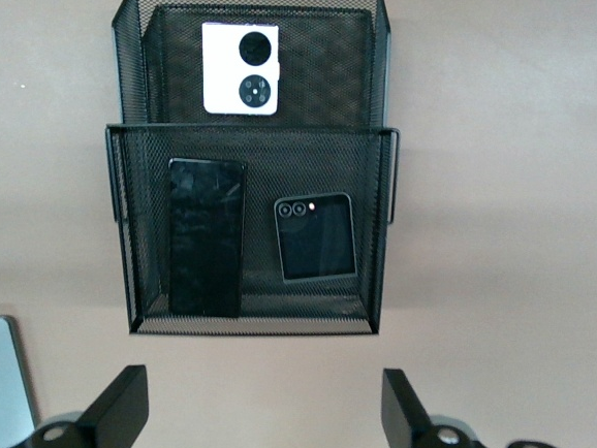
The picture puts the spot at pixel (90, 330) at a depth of 54.6 cm.
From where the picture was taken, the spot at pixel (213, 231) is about 37.6 cm away.
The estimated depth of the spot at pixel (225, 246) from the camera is 37.9 cm.
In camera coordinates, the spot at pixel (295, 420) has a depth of 59.1 cm.
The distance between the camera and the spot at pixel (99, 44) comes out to 46.3 cm.
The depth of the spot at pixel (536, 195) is 52.1 cm.
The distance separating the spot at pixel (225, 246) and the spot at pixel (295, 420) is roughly 35.3 cm.
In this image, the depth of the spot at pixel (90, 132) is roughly 48.5 cm.
